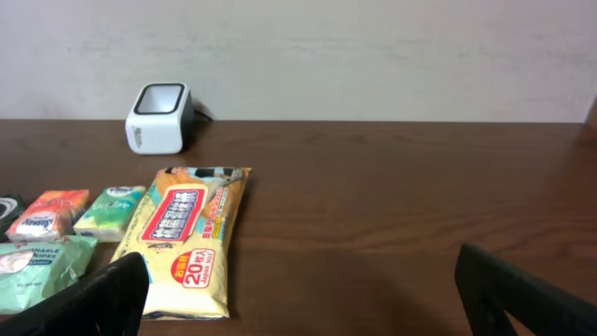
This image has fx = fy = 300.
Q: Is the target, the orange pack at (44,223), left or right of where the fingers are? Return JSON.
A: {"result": "left"}
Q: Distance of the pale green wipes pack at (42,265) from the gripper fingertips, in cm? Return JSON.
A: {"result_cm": 27.6}
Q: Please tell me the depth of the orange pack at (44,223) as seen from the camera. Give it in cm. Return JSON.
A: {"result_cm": 31.4}
